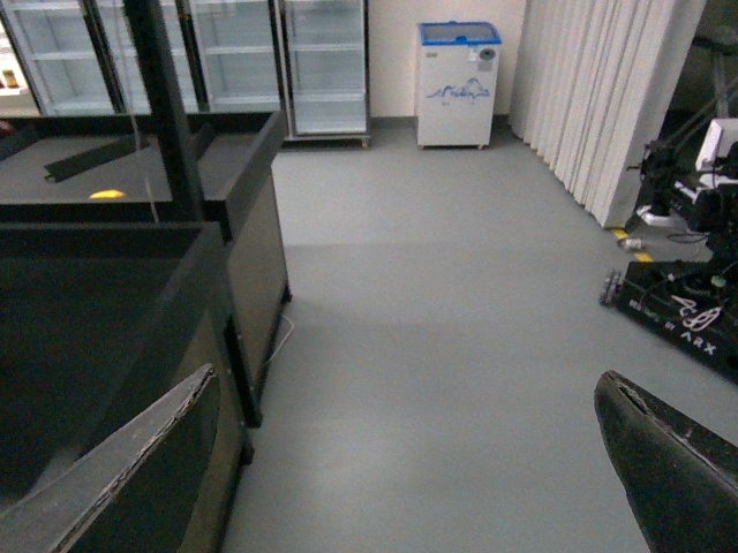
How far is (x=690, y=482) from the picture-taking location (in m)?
0.074

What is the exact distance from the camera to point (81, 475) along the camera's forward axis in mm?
67

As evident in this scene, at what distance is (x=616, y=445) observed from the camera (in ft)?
0.300

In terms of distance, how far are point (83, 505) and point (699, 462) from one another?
9.2 centimetres

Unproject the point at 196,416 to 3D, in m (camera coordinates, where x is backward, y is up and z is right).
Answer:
(-0.087, -0.026, -0.033)

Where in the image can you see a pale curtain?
(600, 104)

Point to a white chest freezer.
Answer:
[460,81]

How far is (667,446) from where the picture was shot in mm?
78

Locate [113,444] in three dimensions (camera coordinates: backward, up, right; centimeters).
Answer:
(-7.4, -2.6, -4.1)

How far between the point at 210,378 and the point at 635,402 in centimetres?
8.4

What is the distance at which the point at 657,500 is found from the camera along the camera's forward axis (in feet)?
0.264

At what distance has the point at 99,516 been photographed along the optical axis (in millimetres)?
63

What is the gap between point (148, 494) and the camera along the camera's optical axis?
73 millimetres

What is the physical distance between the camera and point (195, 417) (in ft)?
0.282
